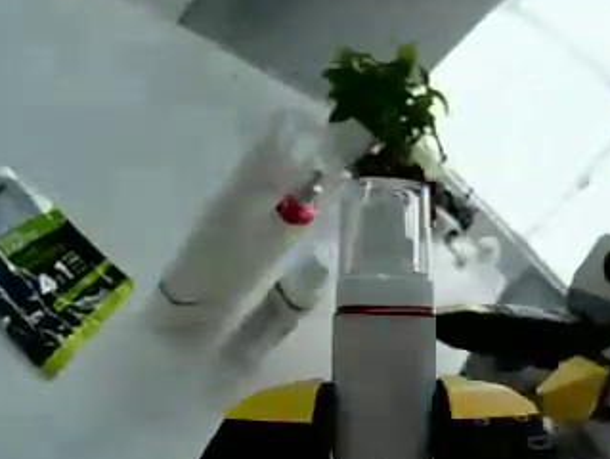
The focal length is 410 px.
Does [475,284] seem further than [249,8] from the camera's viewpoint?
No

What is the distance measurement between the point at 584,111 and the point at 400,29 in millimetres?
1286

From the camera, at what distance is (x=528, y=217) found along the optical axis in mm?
2061

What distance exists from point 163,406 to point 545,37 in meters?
2.635

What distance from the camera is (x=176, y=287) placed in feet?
0.889

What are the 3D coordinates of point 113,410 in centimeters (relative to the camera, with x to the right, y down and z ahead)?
(-12.1, 11.0, 21.1)

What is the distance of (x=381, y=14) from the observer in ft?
7.928

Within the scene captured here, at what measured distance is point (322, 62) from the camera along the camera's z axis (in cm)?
262.3

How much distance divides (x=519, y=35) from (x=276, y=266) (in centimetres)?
238.8

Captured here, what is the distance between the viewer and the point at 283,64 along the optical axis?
2.755 m

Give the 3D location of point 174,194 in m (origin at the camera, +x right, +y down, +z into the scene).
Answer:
(-0.148, -0.038, 0.441)

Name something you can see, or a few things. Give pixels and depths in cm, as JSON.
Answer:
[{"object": "white foam-pump bottle", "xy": [379, 398], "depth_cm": 10.1}, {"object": "potted plant", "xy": [387, 102], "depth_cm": 96.1}, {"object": "green-and-black sachet", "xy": [29, 264], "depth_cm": 23.4}, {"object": "tall white tube", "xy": [230, 230], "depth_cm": 25.2}]

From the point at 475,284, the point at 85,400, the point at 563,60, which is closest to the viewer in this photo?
the point at 85,400

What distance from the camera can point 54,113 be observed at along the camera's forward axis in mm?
369

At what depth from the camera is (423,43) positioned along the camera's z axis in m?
2.304

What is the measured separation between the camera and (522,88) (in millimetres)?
2044

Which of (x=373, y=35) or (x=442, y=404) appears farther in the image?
(x=373, y=35)

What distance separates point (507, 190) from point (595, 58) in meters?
1.021
